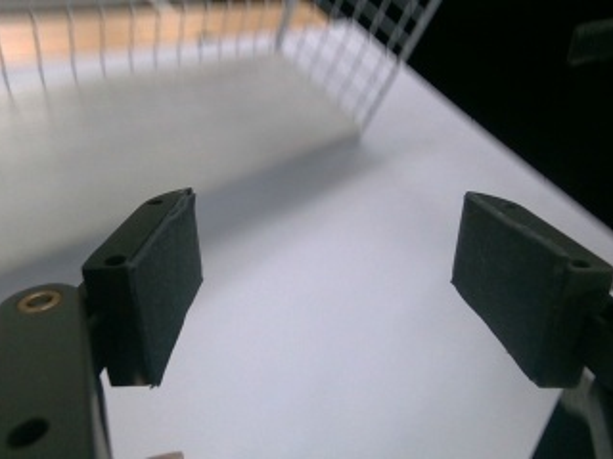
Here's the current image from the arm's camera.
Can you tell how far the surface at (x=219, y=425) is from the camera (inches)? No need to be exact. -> 9 in
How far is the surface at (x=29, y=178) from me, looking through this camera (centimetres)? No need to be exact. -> 28 cm
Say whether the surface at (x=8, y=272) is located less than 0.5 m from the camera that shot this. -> yes
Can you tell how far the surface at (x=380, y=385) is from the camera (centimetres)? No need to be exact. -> 29 cm
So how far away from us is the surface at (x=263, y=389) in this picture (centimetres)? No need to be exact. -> 26 cm
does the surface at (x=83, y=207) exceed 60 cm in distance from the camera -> no
